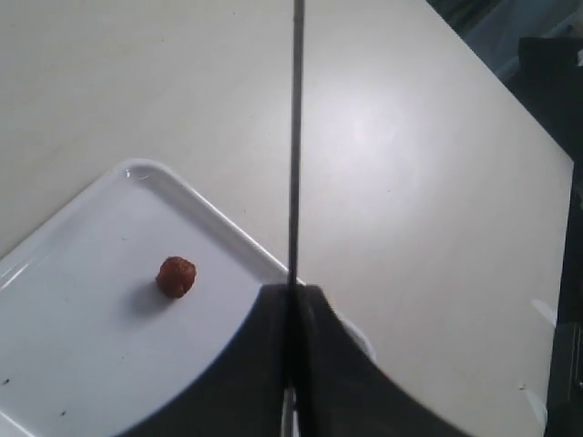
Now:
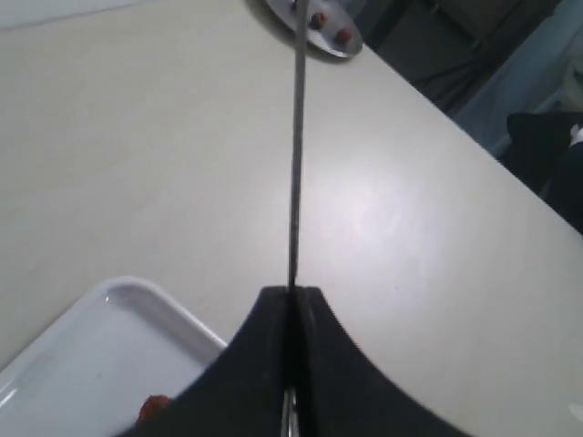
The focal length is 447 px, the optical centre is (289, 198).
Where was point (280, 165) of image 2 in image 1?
[286, 68]
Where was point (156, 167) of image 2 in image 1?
[167, 60]
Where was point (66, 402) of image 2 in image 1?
[96, 259]
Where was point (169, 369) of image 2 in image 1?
[184, 241]
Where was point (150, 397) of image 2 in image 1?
[169, 258]
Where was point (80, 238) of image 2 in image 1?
[100, 121]
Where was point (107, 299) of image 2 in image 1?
[128, 174]
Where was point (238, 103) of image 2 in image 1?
[247, 1]
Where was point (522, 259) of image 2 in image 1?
[508, 177]
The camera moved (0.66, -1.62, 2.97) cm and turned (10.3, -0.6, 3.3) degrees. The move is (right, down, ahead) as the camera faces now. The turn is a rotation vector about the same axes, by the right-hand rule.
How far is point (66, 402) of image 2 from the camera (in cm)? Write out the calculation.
Match in image 1: (96, 259)
Lens distortion: small
With the camera's turn undone = (96, 259) rotated by (-10.3, 0.6, -3.3) degrees = (99, 355)
Parallax in y = 355 - 402 = -47 px
Pixels from centre = 355 - 198 = 157 px
Depth = (focal length * move down - pixels from centre * move ahead) / parallax = (447 * (-1.62) - 157 * 2.97) / (-47) = (-724.14 - 466.29) / (-47) = -1190.43 / (-47) = 25.3 cm
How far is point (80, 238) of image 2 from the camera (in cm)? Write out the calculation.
Match in image 1: (100, 121)
Lens distortion: small
With the camera's turn undone = (100, 121) rotated by (-10.3, 0.6, -3.3) degrees = (106, 213)
Parallax in x = 106 - 80 = 26 px
Pixels from centre = 106 - 289 = -183 px
Depth = (focal length * move right - pixels from centre * move ahead) / parallax = (447 * 0.66 - (-183) * 2.97) / 26 = (295.02 - (-543.51)) / 26 = 838.53 / 26 = 32.3 cm
